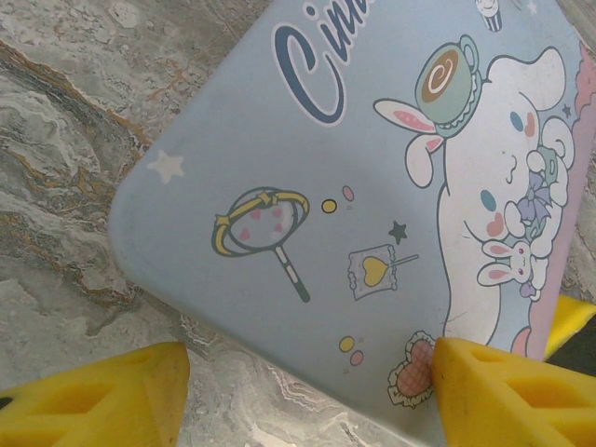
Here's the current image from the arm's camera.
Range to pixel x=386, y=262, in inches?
3.5 inches.

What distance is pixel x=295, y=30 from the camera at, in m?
0.084 meters.

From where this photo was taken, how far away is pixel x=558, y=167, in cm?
13.2 centimeters.

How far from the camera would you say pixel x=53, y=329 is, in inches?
4.5 inches.

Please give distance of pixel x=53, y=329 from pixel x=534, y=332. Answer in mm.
155 millimeters.

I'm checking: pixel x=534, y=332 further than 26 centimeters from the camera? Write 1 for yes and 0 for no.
0

